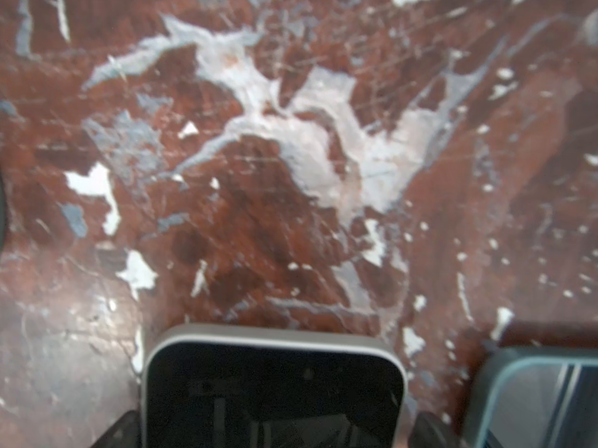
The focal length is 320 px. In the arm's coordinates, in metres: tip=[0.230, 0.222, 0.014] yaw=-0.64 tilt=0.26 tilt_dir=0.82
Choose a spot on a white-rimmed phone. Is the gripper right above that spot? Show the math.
White-rimmed phone: at (273, 425)
Spot straight below the gripper: (271, 427)
Offset right in the image ≈ 0.001 m
Offset up in the image ≈ 0.002 m
Image right, in the arm's axes = (cos(yaw), sin(yaw)) = (cos(-0.64), sin(-0.64)) = (0.802, -0.597)
Image up, in the arm's axes = (-sin(yaw), cos(yaw)) = (0.597, 0.802)
Move = offset right × image right + offset up × image up = 0.001 × (0.802, -0.597) + 0.002 × (0.597, 0.802) = (0.002, 0.001) m
Goal = tip + move = (0.230, 0.222) + (0.002, 0.001) = (0.232, 0.223) m
Length of the move = √(0.002² + 0.001²) = 0.002 m
Lined up (within 0.02 m)? 0.002 < 0.02, so yes
